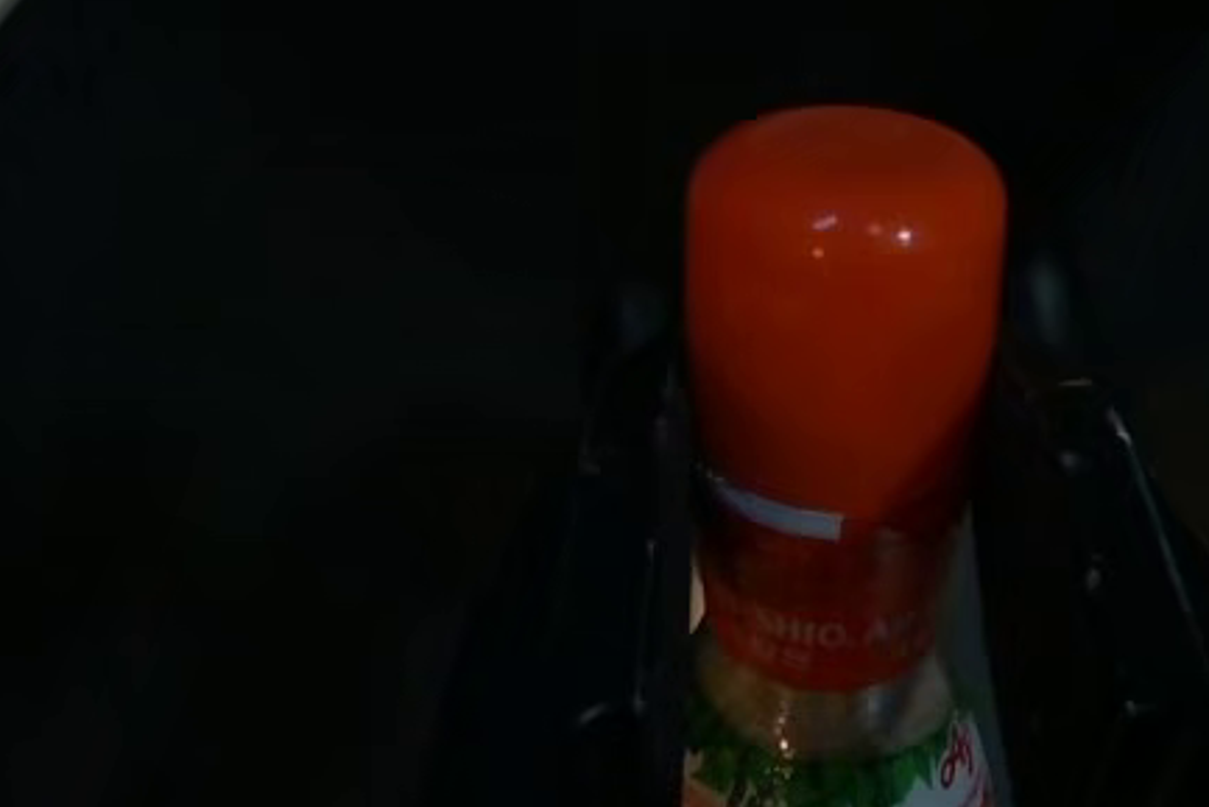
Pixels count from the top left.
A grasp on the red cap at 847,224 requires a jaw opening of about 0.024 m.
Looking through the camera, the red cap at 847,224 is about 0.081 m away.
